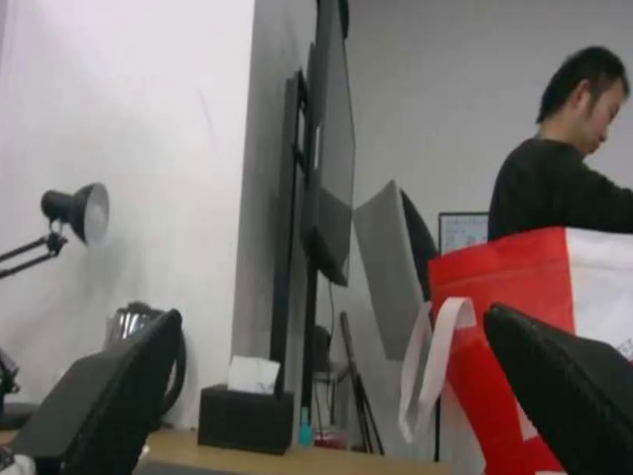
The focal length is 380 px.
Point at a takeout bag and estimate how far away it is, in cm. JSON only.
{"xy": [598, 285], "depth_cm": 32.1}
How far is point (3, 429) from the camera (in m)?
0.809
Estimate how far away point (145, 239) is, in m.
1.051
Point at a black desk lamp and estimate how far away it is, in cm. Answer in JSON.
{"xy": [84, 210], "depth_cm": 84.4}
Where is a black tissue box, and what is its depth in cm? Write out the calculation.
Pixel: (236, 419)
Endpoints: (199, 413), (292, 424)
Apparent size = √((292 - 199)² + (424 - 413)²) = 94 px
Actual size ≈ 21.0 cm
Depth = focal length · actual size / apparent size = 380 · 21.0 / 94 = 84.9 cm
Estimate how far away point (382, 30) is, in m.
3.395
